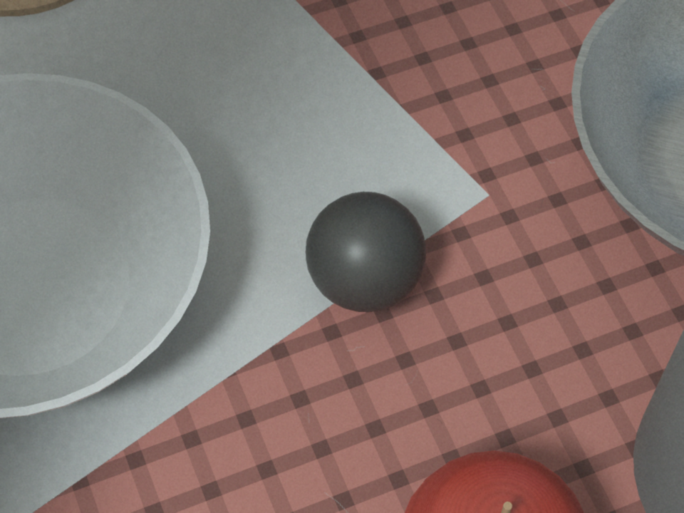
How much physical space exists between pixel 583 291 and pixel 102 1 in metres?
0.231

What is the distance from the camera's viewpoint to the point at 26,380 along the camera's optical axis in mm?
501

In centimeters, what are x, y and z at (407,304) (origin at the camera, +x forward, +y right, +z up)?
(52.5, 2.4, -1.8)

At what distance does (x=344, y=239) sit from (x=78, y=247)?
0.346 feet

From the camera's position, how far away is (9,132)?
0.534m

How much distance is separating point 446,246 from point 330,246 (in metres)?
0.062

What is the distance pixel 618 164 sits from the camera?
53.9cm

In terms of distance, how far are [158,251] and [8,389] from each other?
7.2cm

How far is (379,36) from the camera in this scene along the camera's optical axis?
587 mm

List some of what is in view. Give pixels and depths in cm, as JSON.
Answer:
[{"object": "ball", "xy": [365, 251], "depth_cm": 48.9}]

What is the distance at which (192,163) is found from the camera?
0.507 metres

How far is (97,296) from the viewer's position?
1.707ft

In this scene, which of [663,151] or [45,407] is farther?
[663,151]

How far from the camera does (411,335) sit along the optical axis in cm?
51.9

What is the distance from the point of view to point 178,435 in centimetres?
49.8

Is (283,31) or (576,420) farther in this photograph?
(283,31)

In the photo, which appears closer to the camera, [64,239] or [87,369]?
[87,369]

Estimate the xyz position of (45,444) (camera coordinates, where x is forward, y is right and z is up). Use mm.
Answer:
(496, -102, -65)
